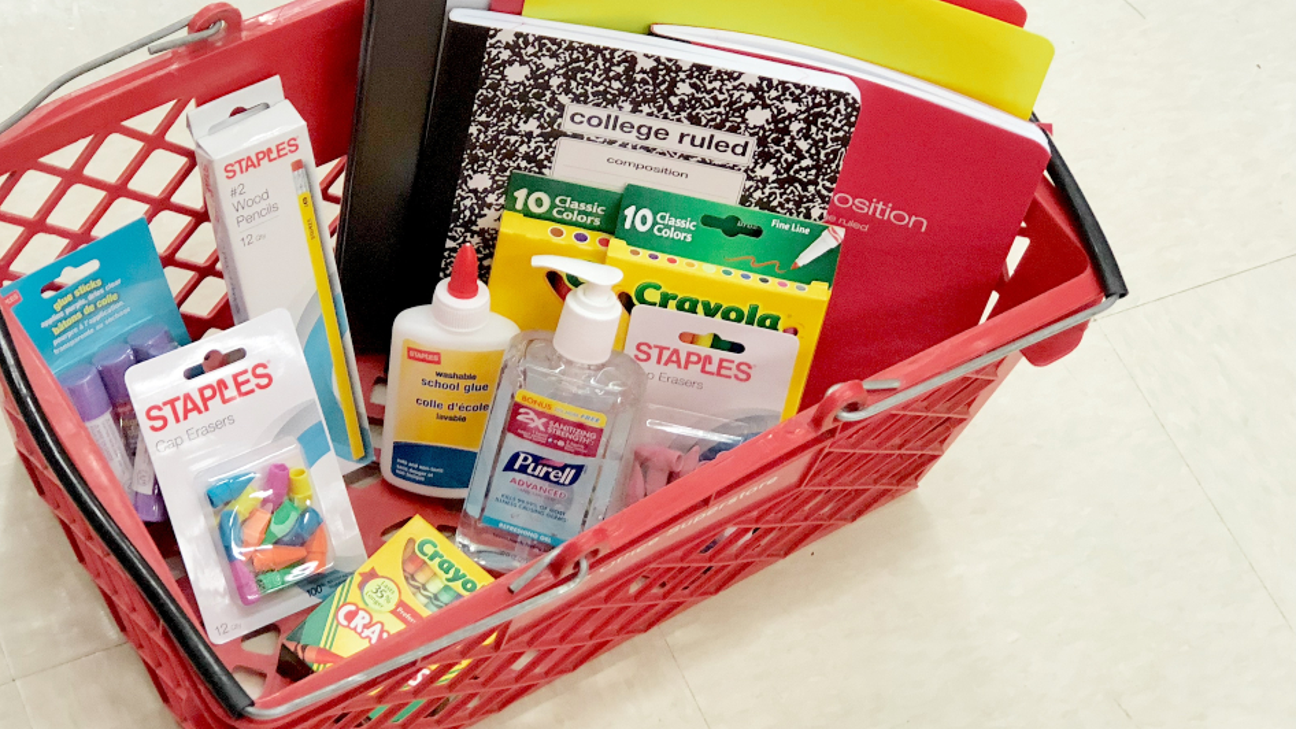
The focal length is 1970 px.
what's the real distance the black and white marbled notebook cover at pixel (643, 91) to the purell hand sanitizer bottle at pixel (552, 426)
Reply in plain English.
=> Roughly 16.6 cm.
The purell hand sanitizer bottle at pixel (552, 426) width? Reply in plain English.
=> I'd put it at 6.6 cm.
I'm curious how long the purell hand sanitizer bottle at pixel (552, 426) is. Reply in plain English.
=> I'd guess 15.5 cm.
